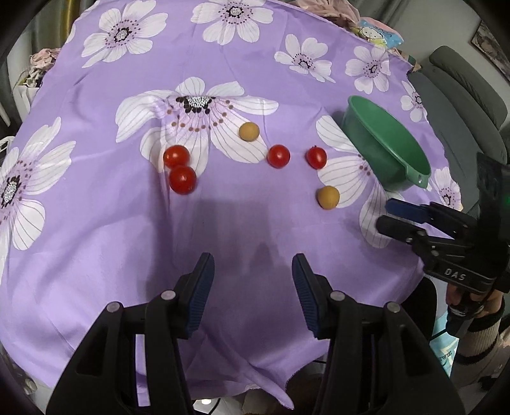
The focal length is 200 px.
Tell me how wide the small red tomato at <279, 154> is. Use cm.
Just about 2.6 cm.

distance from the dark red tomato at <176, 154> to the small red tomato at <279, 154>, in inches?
The distance is about 4.5 in.

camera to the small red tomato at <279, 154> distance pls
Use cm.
Approximately 21.8 cm.

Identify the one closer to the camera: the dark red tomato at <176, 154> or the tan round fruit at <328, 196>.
The dark red tomato.

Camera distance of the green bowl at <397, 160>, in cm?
Estimated at 21.2 cm.

